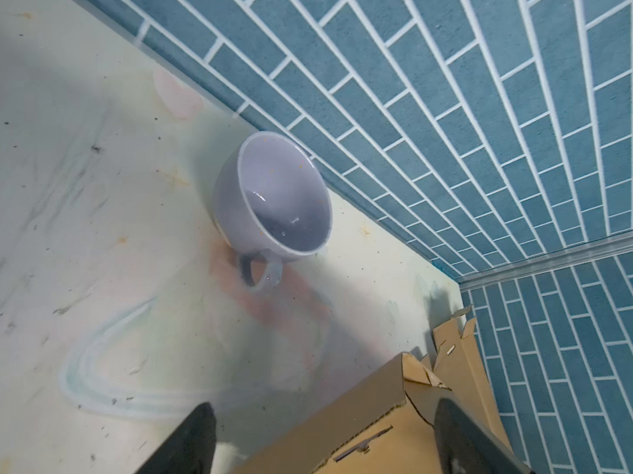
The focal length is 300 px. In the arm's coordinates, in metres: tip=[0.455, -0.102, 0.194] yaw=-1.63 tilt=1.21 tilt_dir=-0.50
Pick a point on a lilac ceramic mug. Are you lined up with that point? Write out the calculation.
Lilac ceramic mug: pixel (270, 192)
Where the gripper would land if it went straight down: (113, 427)
Offset right in the picture ≈ 0.082 m
Offset up in the picture ≈ 0.217 m
Picture right, in the arm's axes = (cos(yaw), sin(yaw)) = (cos(-1.63), sin(-1.63)) = (-0.059, -0.998)
Picture up, in the arm's axes = (-sin(yaw), cos(yaw)) = (0.998, -0.059)
Move = offset right × picture right + offset up × picture up = 0.082 × (-0.059, -0.998) + 0.217 × (0.998, -0.059) = (0.212, -0.095) m
New position = tip + move = (0.455, -0.102) + (0.212, -0.095) = (0.667, -0.197) m
Length of the move = √(0.212² + (-0.095)²) = 0.232 m
Lined up (within 0.02 m)? 0.232 ≥ 0.02, so no
